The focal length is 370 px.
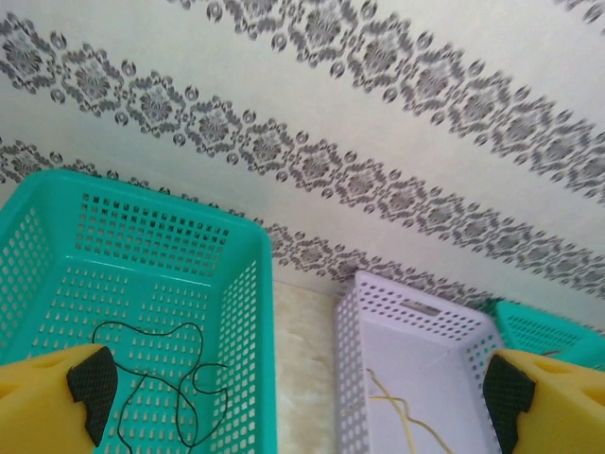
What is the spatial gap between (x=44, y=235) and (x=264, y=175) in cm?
24.6

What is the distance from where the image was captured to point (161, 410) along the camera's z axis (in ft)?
1.211

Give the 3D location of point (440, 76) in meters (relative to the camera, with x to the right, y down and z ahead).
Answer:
(0.139, -0.148, 0.356)

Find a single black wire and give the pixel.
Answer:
(181, 378)

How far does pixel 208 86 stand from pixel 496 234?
1.345ft

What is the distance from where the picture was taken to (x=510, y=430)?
8.4 cm

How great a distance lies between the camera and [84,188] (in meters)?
0.399

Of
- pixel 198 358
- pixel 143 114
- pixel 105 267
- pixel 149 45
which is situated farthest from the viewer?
pixel 105 267

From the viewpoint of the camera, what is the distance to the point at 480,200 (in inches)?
18.15

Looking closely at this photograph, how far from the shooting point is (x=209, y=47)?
33.6cm

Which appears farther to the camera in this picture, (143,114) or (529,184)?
(529,184)

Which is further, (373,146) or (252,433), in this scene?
(373,146)

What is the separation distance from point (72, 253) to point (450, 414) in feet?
1.779

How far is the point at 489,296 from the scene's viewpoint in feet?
1.949

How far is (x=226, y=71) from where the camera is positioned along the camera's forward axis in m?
0.351

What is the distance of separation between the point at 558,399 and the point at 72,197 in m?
0.447

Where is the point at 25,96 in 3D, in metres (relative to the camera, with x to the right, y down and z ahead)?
(-0.267, -0.132, 0.363)

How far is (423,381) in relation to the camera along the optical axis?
1.777 feet
